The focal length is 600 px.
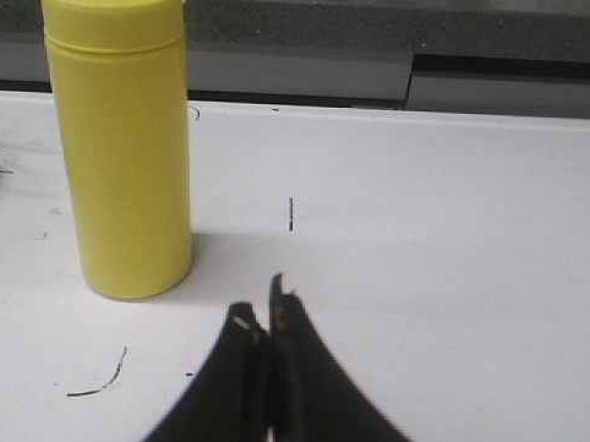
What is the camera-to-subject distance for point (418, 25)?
1.598 feet

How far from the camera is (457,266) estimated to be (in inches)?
14.67

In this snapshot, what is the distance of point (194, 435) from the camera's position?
2.84 inches

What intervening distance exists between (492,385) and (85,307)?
0.21m

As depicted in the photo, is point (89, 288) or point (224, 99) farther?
point (224, 99)

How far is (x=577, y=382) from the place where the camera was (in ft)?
1.01

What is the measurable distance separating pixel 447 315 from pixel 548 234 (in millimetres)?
113

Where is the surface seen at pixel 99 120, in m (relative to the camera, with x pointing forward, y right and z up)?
(0.264, -0.088, 0.045)

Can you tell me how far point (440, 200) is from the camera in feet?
1.41

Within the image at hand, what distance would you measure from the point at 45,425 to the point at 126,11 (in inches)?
7.12

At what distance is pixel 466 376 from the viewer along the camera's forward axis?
306 millimetres

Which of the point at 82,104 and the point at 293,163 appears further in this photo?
the point at 293,163

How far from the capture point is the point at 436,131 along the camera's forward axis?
511 millimetres

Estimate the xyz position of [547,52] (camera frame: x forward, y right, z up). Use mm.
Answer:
(503, 206, 138)

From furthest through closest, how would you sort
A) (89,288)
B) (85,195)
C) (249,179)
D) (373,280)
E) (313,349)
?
(249,179) > (373,280) > (89,288) > (85,195) > (313,349)

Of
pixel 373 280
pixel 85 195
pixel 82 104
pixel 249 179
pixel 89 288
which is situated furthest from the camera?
pixel 249 179

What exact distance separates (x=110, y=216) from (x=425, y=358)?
172 millimetres

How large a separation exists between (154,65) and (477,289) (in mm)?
221

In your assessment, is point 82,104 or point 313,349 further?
point 82,104

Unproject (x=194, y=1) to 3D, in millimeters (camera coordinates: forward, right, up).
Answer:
(474, -81, 177)

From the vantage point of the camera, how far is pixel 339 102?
54.4 cm

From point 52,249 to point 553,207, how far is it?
33.3 cm

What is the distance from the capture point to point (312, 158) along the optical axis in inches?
18.23
